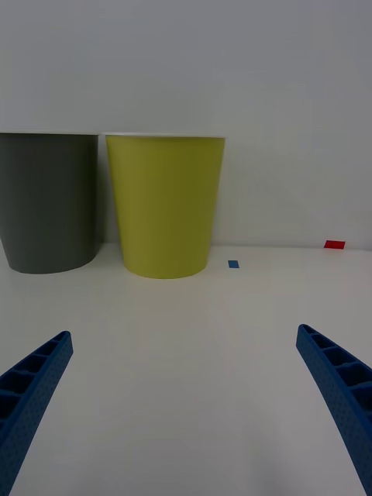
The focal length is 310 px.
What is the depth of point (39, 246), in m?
0.497
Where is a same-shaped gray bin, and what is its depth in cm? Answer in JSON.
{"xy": [48, 198], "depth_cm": 47.1}
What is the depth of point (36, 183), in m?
0.453
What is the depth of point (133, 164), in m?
0.438
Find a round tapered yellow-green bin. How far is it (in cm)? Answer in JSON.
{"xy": [164, 202], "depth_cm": 45.6}
